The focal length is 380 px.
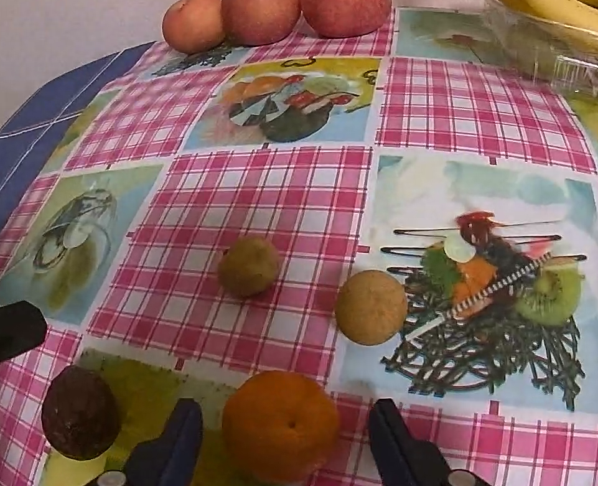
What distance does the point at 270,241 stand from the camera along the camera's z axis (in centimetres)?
15.8

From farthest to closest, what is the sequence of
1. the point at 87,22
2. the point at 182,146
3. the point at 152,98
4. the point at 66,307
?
the point at 87,22 → the point at 152,98 → the point at 182,146 → the point at 66,307

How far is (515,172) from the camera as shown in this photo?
0.166 meters

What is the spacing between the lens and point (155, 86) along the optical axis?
1.034 ft

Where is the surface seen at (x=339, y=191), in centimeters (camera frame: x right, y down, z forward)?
(1.9, -2.5, 18.3)

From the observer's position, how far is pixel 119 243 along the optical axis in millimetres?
199

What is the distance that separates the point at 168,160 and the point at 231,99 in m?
0.066

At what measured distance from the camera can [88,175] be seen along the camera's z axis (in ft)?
0.831

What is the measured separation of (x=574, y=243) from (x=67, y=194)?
0.317 m

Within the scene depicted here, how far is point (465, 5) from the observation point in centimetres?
31.3

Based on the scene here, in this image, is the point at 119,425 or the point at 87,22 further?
the point at 87,22

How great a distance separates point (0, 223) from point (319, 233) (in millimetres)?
287

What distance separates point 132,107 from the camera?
0.296 metres

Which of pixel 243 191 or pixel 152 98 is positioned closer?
pixel 243 191

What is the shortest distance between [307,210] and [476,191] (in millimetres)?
82

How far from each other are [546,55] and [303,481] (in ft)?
0.915

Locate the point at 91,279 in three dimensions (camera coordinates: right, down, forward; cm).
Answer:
(-11.4, 1.7, 18.8)

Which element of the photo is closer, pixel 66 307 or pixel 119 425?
pixel 119 425

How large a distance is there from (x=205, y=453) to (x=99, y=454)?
46 mm

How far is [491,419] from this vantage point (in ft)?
0.356

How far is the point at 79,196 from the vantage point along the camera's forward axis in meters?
0.241

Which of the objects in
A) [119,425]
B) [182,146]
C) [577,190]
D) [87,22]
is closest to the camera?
[119,425]

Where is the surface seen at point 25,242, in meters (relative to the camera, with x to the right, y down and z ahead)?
(-0.202, -0.009, 0.231)
